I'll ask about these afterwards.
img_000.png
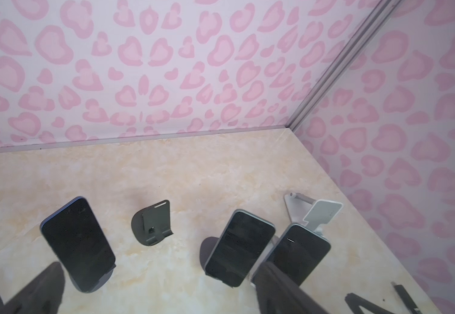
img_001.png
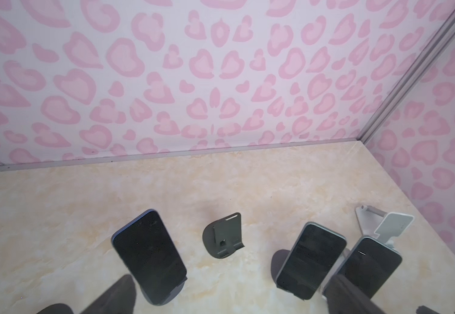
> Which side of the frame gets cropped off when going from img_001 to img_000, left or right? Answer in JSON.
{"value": "left"}
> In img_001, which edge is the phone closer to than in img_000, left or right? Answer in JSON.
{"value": "right"}
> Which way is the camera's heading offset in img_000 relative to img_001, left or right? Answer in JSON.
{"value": "right"}
